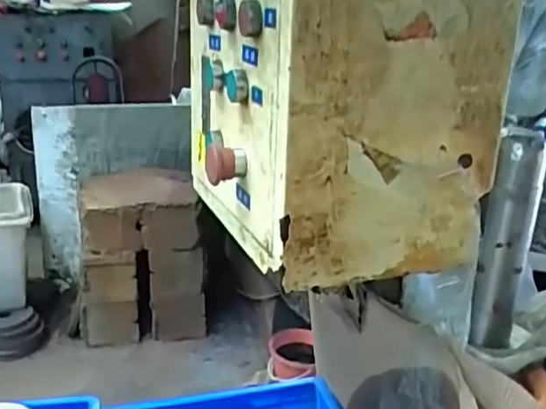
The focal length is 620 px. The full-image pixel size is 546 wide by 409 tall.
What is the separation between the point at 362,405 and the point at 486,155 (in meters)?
0.348

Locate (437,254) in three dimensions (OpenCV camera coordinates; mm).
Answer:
(148, 45, 570)

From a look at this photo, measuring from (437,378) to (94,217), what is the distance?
182.1 cm

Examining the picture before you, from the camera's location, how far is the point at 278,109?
0.501 metres

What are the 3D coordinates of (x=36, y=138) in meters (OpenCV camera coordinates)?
(-1.029, -0.286, 2.655)

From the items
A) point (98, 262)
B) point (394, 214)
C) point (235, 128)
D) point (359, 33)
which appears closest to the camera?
point (359, 33)

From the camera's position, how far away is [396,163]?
1.697ft

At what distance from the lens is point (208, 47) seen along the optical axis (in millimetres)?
670

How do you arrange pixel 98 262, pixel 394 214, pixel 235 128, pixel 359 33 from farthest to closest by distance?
pixel 98 262 > pixel 235 128 > pixel 394 214 > pixel 359 33

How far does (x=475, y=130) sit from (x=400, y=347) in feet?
0.837

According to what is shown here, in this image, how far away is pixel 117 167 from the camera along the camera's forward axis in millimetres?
2510

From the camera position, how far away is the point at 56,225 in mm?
2568

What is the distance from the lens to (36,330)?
2.228 meters

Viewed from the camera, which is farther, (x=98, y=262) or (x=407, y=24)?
(x=98, y=262)

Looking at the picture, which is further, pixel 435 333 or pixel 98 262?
pixel 98 262

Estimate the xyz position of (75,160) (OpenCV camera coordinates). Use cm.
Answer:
(-77.1, -17.0, 238.7)

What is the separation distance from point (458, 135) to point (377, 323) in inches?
9.82

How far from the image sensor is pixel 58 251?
2509 mm

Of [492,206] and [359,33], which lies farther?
[492,206]

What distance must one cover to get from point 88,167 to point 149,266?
19.36 inches

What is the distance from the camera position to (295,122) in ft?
1.606

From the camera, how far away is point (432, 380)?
2.081 ft

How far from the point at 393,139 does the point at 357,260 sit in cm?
11.0
